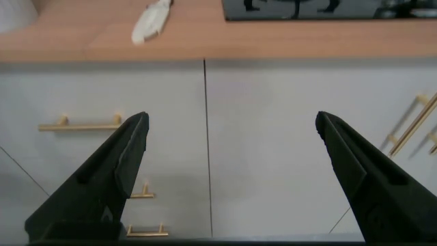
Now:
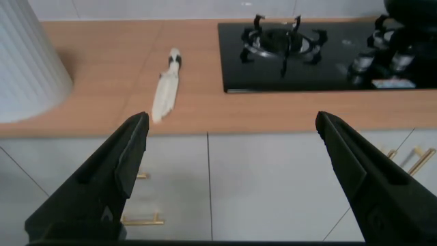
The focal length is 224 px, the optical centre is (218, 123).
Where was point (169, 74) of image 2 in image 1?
[158, 6]
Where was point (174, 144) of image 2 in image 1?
[161, 77]
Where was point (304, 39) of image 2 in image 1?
out of view
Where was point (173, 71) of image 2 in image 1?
[163, 2]
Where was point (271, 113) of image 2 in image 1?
[286, 38]
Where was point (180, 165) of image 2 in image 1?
[170, 114]
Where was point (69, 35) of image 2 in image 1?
out of view
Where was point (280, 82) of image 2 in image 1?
[295, 13]
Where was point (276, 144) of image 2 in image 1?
[292, 80]
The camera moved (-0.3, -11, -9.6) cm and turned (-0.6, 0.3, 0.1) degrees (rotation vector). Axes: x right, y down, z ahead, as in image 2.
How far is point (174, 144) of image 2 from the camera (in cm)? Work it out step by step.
Match in image 1: (161, 77)
Lens distortion: small
With the camera's turn undone = (161, 77) rotated by (0.6, -0.3, -0.1) degrees = (160, 75)
Shift in y = 75 − 144 = -69 px
Pixels from centre = 75 − 123 = -48 px
Depth = (focal length × move down − pixels from centre × move ahead) / shift = (224 × (-11) − (-48) × (-9.6)) / (-69) = (-2464 − 460.8) / (-69) = -2924.8 / (-69) = 42.4 cm
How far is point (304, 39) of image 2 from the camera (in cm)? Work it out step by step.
Match in image 1: out of view, so can't triangulate
Depth ≈ 62.3 cm
